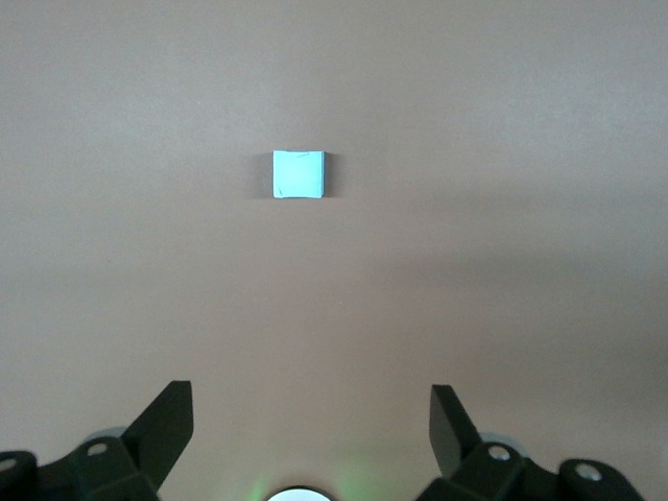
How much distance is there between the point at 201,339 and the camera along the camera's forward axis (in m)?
0.62

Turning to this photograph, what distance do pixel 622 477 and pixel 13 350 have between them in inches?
31.13

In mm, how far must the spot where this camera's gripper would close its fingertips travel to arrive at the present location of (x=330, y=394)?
502

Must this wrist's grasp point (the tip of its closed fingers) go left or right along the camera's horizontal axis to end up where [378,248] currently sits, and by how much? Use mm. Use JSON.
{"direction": "right", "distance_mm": 70}

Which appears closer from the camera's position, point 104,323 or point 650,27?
point 650,27

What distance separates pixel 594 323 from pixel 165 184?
2.184 feet

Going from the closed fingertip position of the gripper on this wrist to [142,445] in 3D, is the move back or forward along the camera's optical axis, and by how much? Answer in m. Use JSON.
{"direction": "back", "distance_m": 0.049}

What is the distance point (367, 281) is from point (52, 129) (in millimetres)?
489

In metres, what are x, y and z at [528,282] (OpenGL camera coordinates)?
(0.283, -0.040, -0.595)

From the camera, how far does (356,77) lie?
0.54 m

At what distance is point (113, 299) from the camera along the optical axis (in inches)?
23.95

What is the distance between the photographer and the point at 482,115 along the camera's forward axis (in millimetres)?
543

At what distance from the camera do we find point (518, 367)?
626 mm

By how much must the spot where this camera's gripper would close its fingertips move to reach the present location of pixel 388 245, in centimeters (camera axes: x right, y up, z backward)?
(8.5, 7.6, -42.2)

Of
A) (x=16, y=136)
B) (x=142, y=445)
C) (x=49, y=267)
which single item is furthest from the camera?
(x=49, y=267)

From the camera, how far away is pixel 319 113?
1.791 ft

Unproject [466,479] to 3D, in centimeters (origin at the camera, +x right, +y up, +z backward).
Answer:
(3.1, -5.3, -9.6)

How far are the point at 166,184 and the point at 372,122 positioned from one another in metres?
0.30

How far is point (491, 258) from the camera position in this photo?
1.928 feet

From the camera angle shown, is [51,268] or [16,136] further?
[51,268]

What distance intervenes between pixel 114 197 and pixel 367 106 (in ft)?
1.25

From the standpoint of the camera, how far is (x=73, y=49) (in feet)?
1.74

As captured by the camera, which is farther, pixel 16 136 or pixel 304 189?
pixel 16 136

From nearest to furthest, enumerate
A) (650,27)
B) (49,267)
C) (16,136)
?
(650,27) < (16,136) < (49,267)

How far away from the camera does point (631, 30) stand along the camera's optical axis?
0.52m

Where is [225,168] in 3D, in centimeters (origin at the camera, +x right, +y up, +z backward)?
(-15.5, 12.1, -56.4)

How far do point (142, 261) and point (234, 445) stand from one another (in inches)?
13.13
